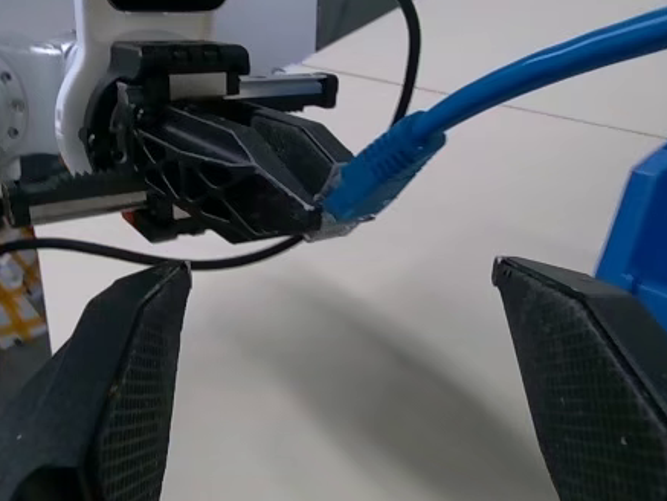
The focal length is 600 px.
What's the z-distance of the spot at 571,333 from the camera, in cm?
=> Estimated at 7.9 cm.
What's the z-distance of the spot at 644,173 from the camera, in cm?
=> Estimated at 21.6 cm.
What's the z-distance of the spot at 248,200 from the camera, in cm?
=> Estimated at 12.7 cm.
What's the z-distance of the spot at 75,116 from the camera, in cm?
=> Estimated at 18.1 cm.
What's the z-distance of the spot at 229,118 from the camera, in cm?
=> Estimated at 17.9 cm.
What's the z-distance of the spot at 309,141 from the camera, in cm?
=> Estimated at 14.3 cm.
